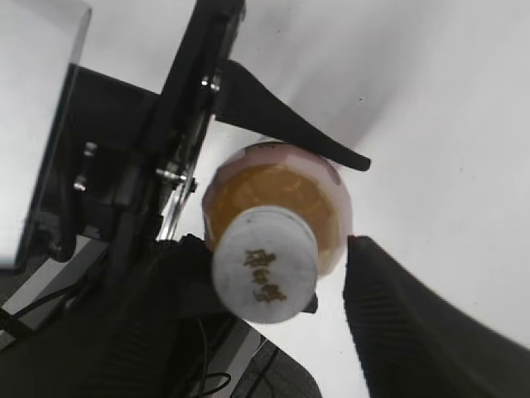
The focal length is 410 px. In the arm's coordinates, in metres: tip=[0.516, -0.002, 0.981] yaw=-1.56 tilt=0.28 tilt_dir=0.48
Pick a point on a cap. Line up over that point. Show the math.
Cap: at (265, 264)
Spot straight below the gripper: (263, 269)
Error right in the picture ≈ 0.002 m
Error up in the picture ≈ 0.005 m
Picture right, in the arm's axes = (cos(yaw), sin(yaw)) = (cos(-1.56), sin(-1.56)) = (0.011, -1.000)
Picture up, in the arm's axes = (-sin(yaw), cos(yaw)) = (1.000, 0.011)
Move = error right × picture right + error up × picture up = 0.002 × (0.011, -1.000) + 0.005 × (1.000, 0.011) = (0.005, -0.002) m
Target = tip + move = (0.516, -0.002) + (0.005, -0.002) = (0.521, -0.004) m
Length of the move = √(0.005² + (-0.002)²) = 0.005 m
Lined up before the move (within 0.02 m)? 0.005 < 0.02, so yes
